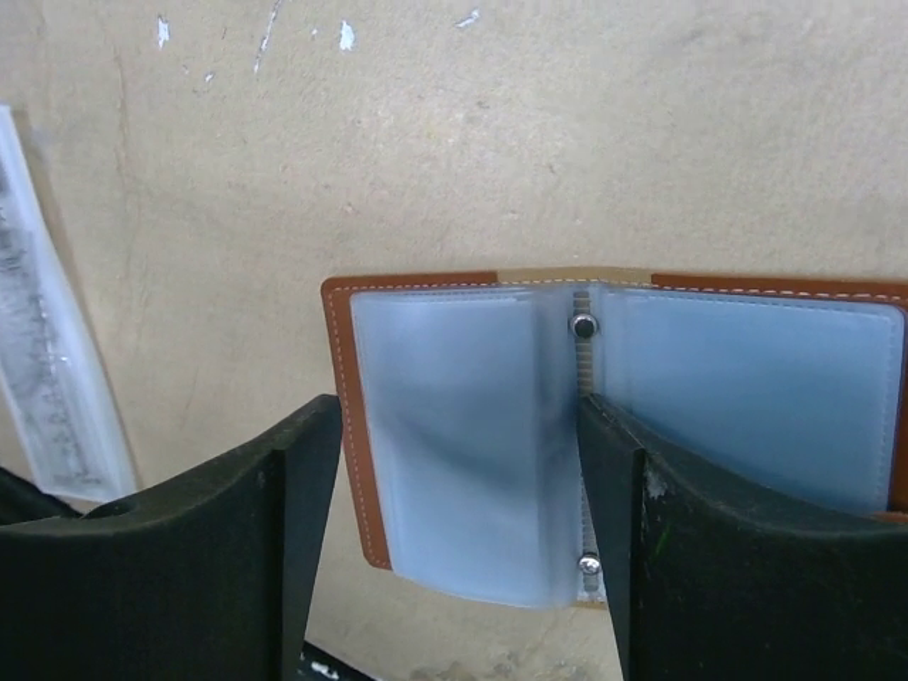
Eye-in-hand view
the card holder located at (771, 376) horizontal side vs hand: right
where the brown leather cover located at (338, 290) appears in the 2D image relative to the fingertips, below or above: above
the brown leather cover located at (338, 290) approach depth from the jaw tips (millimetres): 43
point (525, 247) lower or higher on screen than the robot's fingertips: higher
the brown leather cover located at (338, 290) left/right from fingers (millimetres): 38 left
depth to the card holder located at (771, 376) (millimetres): 125
